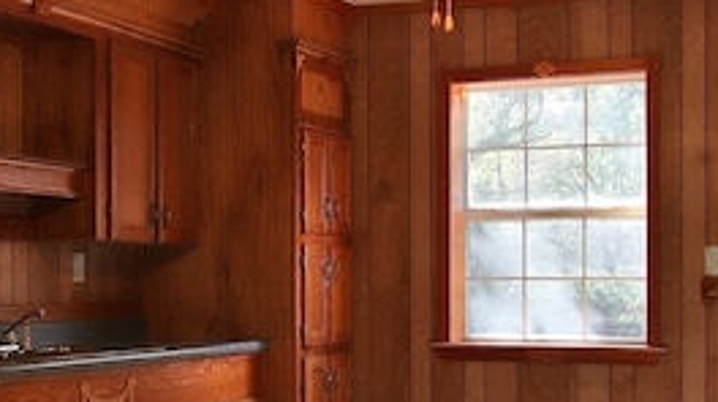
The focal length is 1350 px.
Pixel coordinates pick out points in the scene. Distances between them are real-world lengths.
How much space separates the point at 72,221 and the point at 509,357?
6.74ft

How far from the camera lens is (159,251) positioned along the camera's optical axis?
5.88 meters

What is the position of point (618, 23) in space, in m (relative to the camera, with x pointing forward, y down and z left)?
(5.91, -0.77, -1.12)

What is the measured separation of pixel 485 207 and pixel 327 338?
934 mm

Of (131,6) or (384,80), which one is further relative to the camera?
(384,80)

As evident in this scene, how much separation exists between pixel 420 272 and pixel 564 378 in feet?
2.65

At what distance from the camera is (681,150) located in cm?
579

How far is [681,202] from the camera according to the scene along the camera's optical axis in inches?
228

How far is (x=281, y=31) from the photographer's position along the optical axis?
5.76 metres

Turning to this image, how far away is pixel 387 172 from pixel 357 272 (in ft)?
1.60

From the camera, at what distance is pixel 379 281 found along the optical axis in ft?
20.5

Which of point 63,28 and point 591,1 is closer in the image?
point 63,28

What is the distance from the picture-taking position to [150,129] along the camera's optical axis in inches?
216

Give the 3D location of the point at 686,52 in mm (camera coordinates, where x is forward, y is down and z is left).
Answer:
(5805, -626, -1387)

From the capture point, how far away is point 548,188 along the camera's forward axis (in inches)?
239

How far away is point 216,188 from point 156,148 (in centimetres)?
41

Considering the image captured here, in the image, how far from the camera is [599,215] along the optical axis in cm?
595

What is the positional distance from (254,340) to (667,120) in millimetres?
1990

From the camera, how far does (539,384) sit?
5.94 metres

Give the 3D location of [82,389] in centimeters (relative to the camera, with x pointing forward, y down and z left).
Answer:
(446, 63, 92)
